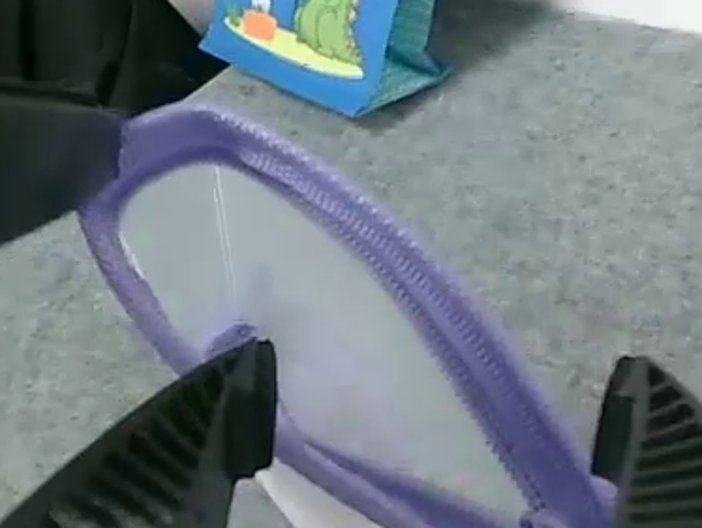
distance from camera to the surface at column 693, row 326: 34 centimeters
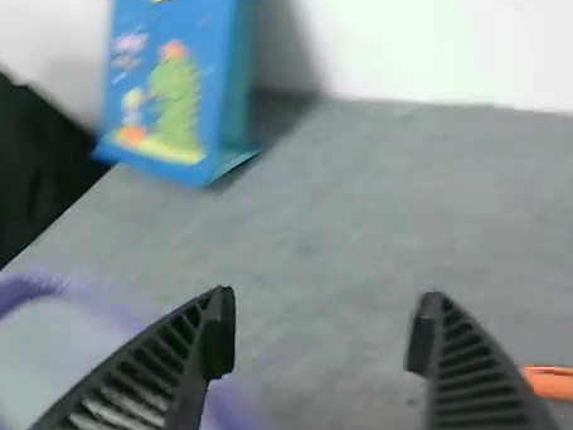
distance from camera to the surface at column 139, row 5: 57 centimeters
